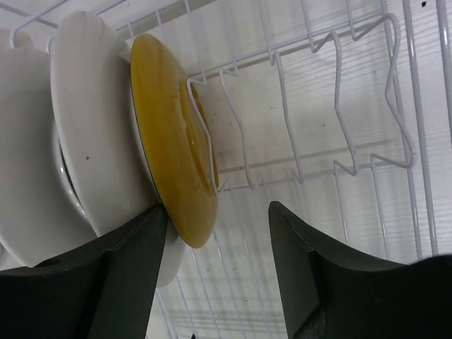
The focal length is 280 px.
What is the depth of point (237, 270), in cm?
30.8
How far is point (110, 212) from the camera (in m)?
0.113
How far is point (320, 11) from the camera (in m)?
0.215
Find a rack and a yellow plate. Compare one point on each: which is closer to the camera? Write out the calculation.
Rack: pixel (228, 324), depth ≈ 33.3 cm
Yellow plate: pixel (171, 133), depth ≈ 13.9 cm
Compare the depths: 13.9 < 33.3
Closer to the camera: yellow plate
